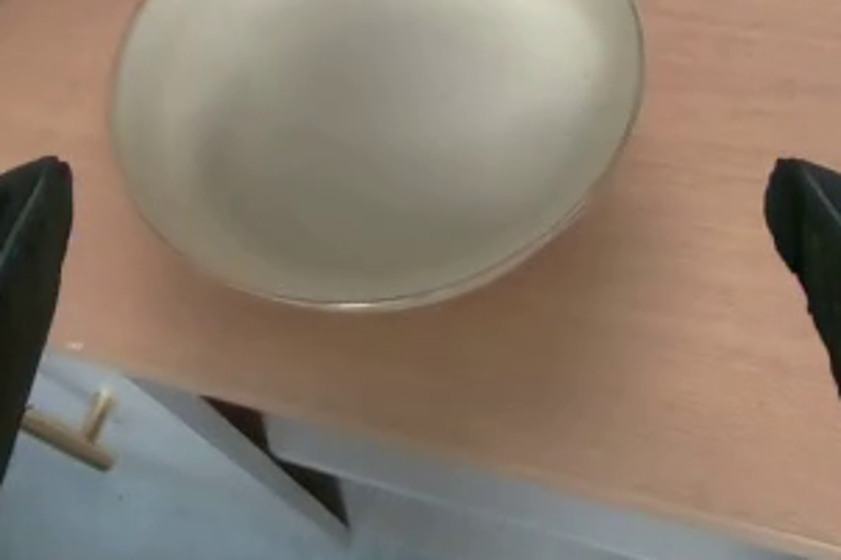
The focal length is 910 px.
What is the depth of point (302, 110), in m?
0.256
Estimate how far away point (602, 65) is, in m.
0.248
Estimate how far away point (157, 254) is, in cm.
23.9
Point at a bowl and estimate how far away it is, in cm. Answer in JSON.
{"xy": [377, 71], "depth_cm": 26.0}
